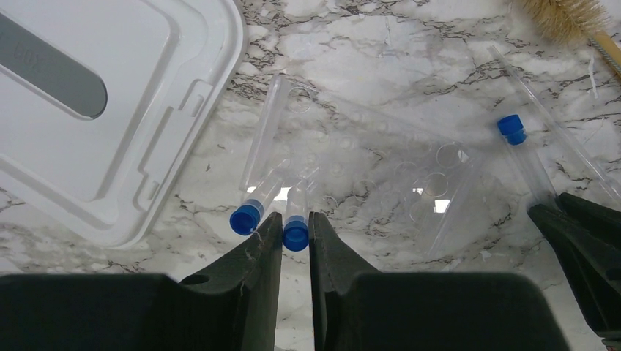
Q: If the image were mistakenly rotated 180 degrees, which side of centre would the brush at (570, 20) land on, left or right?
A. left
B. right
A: A.
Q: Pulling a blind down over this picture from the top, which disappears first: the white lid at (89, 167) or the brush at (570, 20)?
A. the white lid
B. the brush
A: B.
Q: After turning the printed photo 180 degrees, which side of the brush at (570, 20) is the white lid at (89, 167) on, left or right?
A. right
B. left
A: A.
